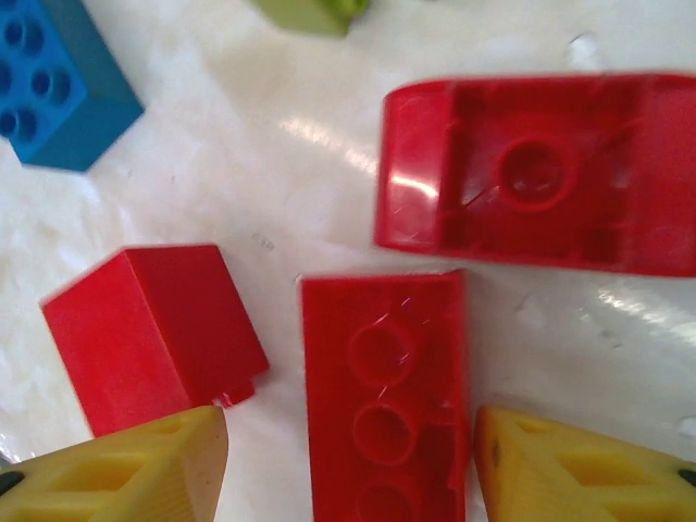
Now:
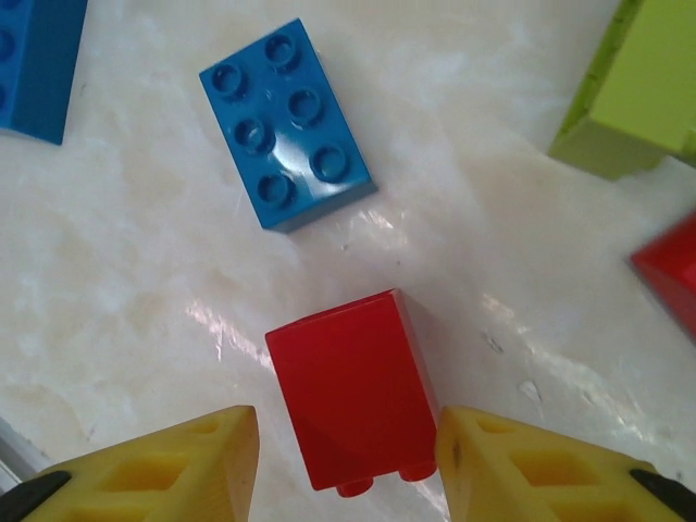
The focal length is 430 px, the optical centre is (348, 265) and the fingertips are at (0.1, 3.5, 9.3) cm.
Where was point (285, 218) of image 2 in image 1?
[38, 150]
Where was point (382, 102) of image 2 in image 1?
[133, 22]
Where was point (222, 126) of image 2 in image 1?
out of view
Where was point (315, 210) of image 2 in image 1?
[73, 139]
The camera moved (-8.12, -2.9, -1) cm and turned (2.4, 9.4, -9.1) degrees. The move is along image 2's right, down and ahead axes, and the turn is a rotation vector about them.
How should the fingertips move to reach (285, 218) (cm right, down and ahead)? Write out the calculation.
In image 1: (38, 150)
Lens distortion: small
Corrected for the turn = (38, 150) rotated by (-2.4, -9.4, 9.1) degrees = (-54, 94)
Disparity in x = -54 - 285 = -339 px
Pixels from centre = -54 - 348 = -402 px
Depth = (focal length * move right - pixels from centre * move ahead) / disparity = (430 * (-8.12) - (-402) * (-1)) / (-339) = (-3491.6 - 402) / (-339) = -3893.6 / (-339) = 11.5 cm
Right of the camera = (x - centre x) * depth / focal length = (285 - 348) * 11.5 / 430 = -1.7 cm
Down from the camera = (y - centre y) * depth / focal length = (218 - 265) * 11.5 / 430 = -1.3 cm
Offset = (right, down, depth) - fingertips = (-1.7, -1.3, 11.5) - (0.1, 3.5, 9.3) = (-1.8, -4.8, 2.2) cm
Between the fingers? no
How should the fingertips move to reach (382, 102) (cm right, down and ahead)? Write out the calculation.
In image 1: (133, 22)
Lens distortion: small
Corrected for the turn = (133, 22) rotated by (-2.4, -9.4, 9.1) degrees = (88, -15)
Disparity in x = 88 - 382 = -294 px
Pixels from centre = 88 - 348 = -260 px
Depth = (focal length * move right - pixels from centre * move ahead) / disparity = (430 * (-8.12) - (-260) * (-1)) / (-294) = (-3491.6 - 260) / (-294) = -3751.6 / (-294) = 12.8 cm
Right of the camera = (x - centre x) * depth / focal length = (382 - 348) * 12.8 / 430 = 1.0 cm
Down from the camera = (y - centre y) * depth / focal length = (102 - 265) * 12.8 / 430 = -4.9 cm
Offset = (right, down, depth) - fingertips = (1.0, -4.9, 12.8) - (0.1, 3.5, 9.3) = (0.9, -8.4, 3.5) cm
Between the fingers? no
